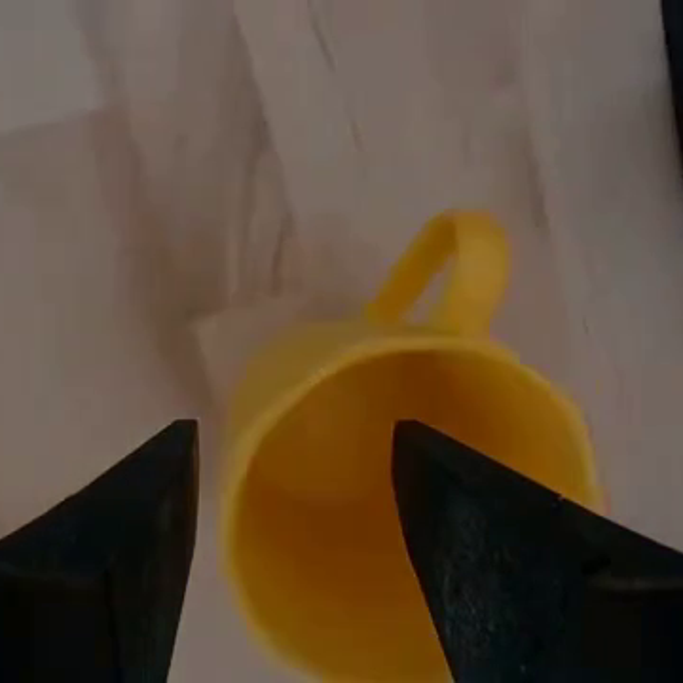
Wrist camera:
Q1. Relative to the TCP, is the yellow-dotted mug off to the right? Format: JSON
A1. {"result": true}

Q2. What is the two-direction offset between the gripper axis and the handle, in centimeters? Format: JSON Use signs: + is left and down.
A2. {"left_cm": -4.2, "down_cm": -2.0}

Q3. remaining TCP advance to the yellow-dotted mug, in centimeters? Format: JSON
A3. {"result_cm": 10.7}

